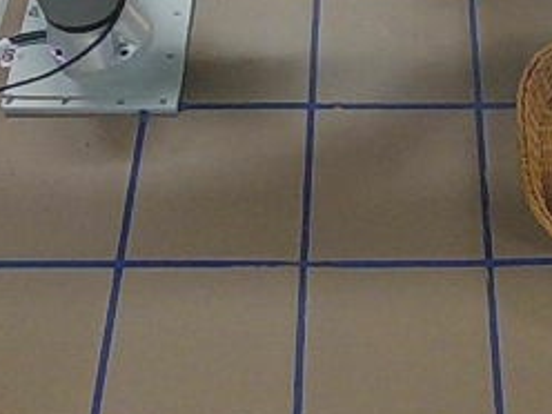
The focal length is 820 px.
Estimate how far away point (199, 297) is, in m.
1.044
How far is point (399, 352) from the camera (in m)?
1.005
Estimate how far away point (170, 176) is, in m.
1.126
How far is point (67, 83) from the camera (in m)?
1.186
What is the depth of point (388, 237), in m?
1.085
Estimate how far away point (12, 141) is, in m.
1.154
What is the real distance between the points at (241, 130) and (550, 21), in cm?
49.5
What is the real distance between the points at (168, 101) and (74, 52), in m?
0.144
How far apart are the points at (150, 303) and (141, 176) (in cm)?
18.5
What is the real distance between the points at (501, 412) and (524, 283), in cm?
16.6
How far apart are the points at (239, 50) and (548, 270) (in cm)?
55.5
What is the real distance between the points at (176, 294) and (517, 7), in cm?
65.7
